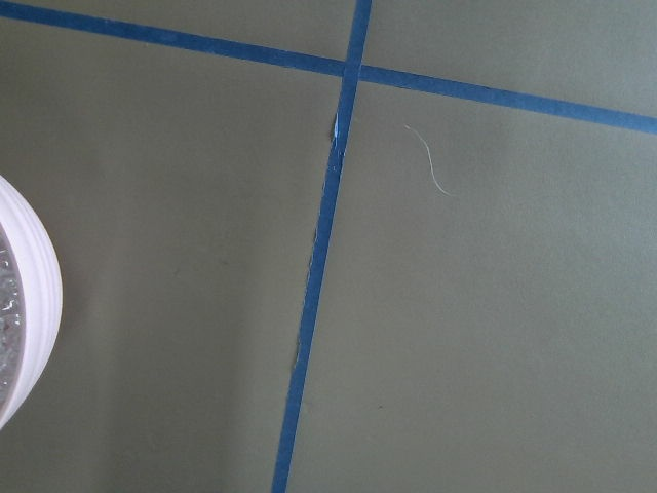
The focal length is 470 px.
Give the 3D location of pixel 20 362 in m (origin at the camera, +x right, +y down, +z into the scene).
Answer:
(-0.148, 0.056, 0.226)

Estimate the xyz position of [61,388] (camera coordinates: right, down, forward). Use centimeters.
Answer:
(-18.4, 9.9, 32.5)

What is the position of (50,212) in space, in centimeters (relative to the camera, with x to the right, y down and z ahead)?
(-18.4, -2.2, 31.3)

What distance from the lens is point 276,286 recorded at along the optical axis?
0.320 m

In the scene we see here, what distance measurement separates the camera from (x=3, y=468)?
0.329 m

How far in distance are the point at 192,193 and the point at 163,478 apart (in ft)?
0.654

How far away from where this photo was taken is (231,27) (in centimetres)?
30.4

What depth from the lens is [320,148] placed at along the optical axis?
12.27 inches

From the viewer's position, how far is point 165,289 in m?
0.319

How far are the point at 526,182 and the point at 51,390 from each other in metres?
0.351

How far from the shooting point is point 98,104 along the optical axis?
307 millimetres

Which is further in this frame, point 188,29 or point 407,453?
point 407,453

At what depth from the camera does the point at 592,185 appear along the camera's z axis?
0.316 metres

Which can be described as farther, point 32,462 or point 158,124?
point 32,462

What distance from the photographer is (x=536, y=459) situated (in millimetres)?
334

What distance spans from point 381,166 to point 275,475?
0.225m

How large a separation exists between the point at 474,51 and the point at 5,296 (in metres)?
0.326

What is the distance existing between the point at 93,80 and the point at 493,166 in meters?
0.266

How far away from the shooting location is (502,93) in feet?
1.017

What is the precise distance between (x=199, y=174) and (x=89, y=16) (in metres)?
0.121
